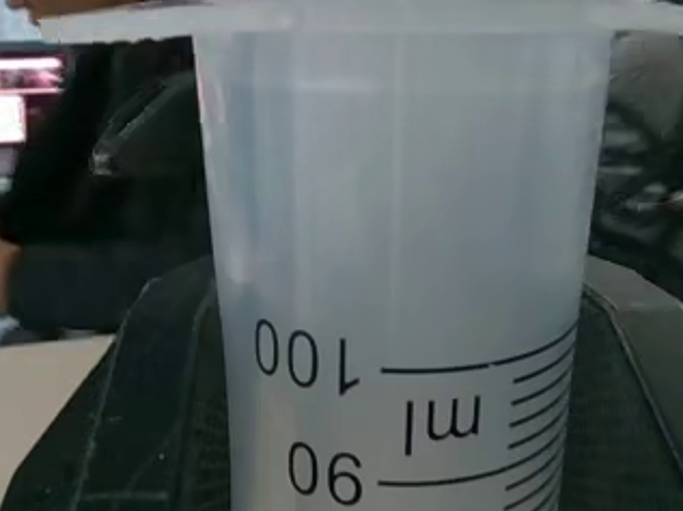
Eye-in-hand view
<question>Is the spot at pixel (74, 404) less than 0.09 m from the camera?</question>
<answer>yes</answer>
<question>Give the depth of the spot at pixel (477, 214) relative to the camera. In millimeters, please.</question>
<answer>The spot at pixel (477, 214) sits about 69 mm away.</answer>
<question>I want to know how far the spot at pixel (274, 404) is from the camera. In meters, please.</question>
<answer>0.077 m.</answer>
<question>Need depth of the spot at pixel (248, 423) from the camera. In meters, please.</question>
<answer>0.080 m, roughly.</answer>
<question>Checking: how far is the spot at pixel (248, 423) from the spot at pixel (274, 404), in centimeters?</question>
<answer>They're about 0.5 cm apart.</answer>
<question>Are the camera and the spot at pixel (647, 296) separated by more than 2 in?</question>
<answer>yes</answer>
